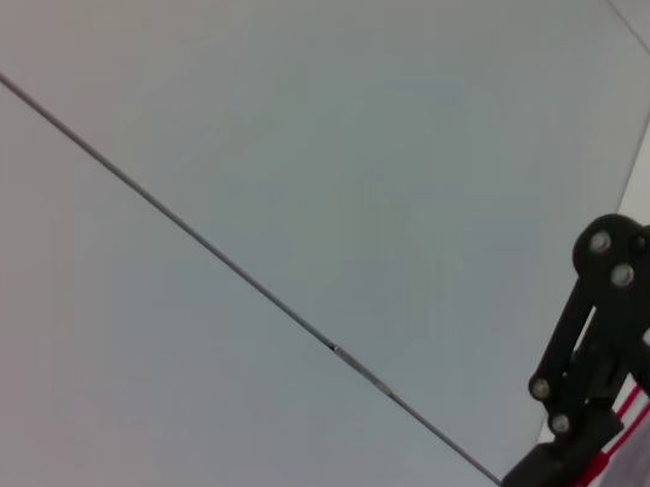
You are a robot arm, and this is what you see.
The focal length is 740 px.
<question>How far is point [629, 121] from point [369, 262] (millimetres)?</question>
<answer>305mm</answer>
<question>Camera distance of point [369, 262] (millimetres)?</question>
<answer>450mm</answer>
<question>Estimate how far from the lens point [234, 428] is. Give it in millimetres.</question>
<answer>386mm</answer>
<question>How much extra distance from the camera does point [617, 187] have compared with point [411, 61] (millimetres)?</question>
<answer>110mm</answer>
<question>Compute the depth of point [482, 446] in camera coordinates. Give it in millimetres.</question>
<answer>480mm</answer>
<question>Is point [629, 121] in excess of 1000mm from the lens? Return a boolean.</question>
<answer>false</answer>
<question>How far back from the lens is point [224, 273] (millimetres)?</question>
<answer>395mm</answer>
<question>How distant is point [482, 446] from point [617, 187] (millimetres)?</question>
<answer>252mm</answer>
